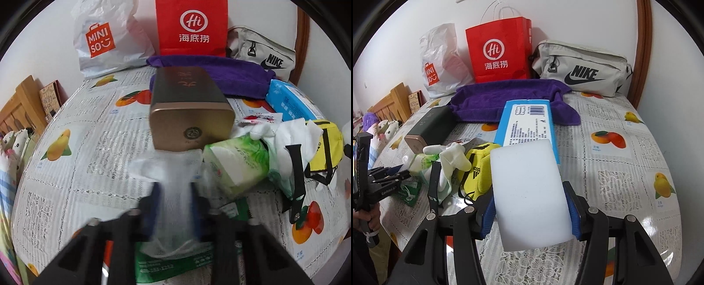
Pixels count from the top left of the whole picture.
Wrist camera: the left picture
[request] The spot at pixel (237,72) farther than the thin white gauzy cloth seen at (174,192) by?
[reply] About 19.0 centimetres.
[request] Which is the closer of the two, the spot at pixel (194,162) or the spot at pixel (252,171)?
[reply] The spot at pixel (252,171).
[request] Estimate, in the real 3D scene, the distance from the green tissue pack seen at (239,162) to the bronze rectangular tin seen at (188,107).
[reply] About 6.6 centimetres.
[request] Depth reading at the green tissue pack seen at (239,162)?
[reply] About 11.1 centimetres.
[request] From the thin white gauzy cloth seen at (174,192), how far is the spot at pixel (133,206)?
[reply] About 4.0 centimetres.
[request] What distance separates the bronze rectangular tin seen at (188,107) from the camera?
[reply] About 10.8 centimetres.
